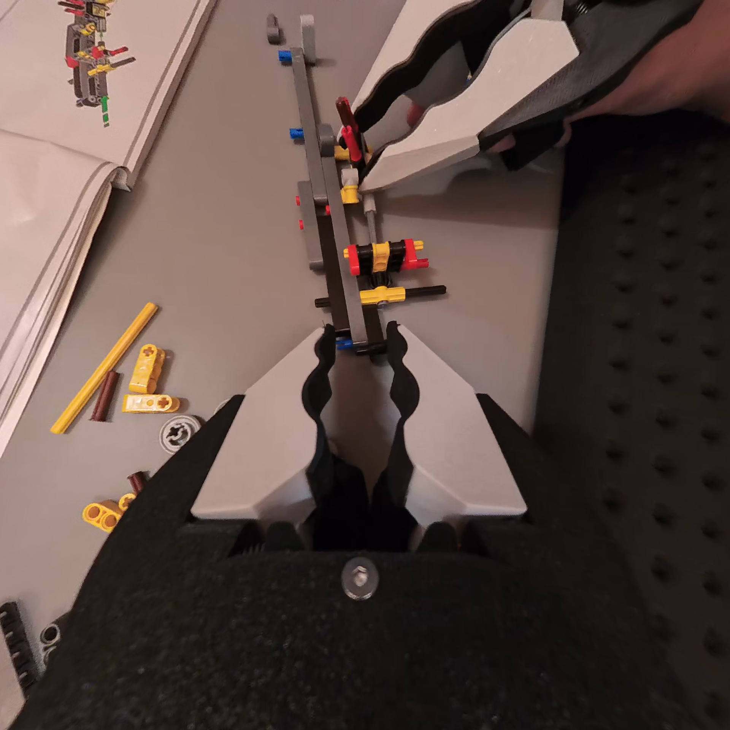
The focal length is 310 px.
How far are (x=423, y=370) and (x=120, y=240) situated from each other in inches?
6.99

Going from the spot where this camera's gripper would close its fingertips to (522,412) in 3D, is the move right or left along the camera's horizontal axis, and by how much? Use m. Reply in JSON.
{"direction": "right", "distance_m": 0.083}

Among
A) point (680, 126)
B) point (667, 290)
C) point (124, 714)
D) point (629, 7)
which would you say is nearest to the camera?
point (124, 714)

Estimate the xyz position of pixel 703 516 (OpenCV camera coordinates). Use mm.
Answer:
(149, 67, 135)

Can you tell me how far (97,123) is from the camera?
0.578ft

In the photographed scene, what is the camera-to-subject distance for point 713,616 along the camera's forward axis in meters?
0.12

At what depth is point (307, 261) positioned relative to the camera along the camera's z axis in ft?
0.56

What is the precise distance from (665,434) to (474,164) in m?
0.18

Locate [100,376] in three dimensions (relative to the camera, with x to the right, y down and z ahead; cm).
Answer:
(-12.5, 0.5, 14.5)

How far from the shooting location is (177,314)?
0.16 meters

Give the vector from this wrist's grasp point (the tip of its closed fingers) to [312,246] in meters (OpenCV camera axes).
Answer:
(-0.028, -0.049, 0.012)

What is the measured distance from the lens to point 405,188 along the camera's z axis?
188 millimetres

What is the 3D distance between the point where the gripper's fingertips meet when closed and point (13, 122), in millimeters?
232

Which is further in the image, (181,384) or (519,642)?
(181,384)

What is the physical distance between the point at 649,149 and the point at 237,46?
26.8cm

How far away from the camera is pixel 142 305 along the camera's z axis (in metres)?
0.16

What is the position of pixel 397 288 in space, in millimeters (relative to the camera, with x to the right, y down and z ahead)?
(17, -40, 160)

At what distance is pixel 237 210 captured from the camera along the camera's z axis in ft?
0.58

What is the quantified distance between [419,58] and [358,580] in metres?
0.20

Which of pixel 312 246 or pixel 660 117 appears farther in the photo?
pixel 660 117

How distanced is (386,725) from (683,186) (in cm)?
27.4

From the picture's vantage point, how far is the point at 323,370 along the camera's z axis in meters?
0.11

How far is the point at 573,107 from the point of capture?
124mm

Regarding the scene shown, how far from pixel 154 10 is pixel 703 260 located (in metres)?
0.37

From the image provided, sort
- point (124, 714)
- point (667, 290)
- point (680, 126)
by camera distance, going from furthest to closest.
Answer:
point (680, 126)
point (667, 290)
point (124, 714)

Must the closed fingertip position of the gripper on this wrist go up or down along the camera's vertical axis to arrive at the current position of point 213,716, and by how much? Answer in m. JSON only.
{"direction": "down", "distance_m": 0.057}

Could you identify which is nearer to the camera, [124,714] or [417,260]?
[124,714]
